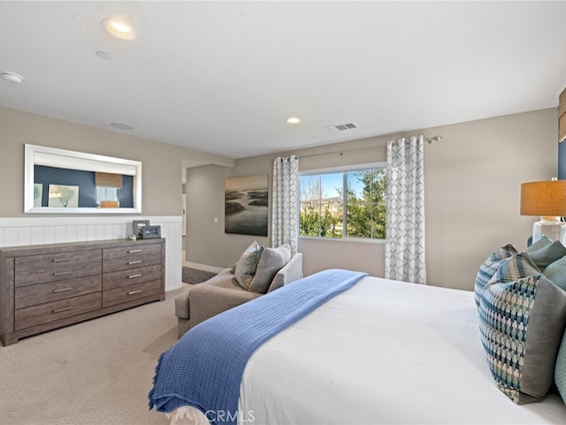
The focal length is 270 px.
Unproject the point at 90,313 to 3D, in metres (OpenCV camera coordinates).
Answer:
(-2.26, 1.19, 3.21)

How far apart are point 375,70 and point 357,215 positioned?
257cm

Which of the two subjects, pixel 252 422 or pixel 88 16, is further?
pixel 88 16

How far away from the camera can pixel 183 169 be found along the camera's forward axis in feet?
22.7

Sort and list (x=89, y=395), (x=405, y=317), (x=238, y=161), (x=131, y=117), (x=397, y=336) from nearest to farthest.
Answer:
1. (x=397, y=336)
2. (x=405, y=317)
3. (x=89, y=395)
4. (x=131, y=117)
5. (x=238, y=161)

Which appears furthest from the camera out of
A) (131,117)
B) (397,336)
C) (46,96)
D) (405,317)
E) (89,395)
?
(131,117)

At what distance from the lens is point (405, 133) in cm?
374

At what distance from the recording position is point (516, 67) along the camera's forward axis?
207 cm

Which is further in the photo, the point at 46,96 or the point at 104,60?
the point at 46,96

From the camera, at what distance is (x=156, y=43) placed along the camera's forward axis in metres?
1.83

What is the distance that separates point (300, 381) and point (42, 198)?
3.77 meters

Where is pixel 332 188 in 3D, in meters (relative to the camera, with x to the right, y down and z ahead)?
(0.87, -0.43, 4.66)

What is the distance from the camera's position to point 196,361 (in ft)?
4.12

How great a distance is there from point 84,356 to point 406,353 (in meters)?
2.73

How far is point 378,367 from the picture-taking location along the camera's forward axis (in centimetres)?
105

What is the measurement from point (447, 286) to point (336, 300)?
2.38m

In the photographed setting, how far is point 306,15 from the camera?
1.55 m

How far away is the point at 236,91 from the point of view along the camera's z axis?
2.56 metres

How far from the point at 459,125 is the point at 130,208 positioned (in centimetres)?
467

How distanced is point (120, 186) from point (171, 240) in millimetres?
1161

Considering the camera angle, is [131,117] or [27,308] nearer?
[27,308]

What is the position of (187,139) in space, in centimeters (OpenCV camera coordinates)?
(-150, -116, 428)

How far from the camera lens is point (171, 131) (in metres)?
3.85
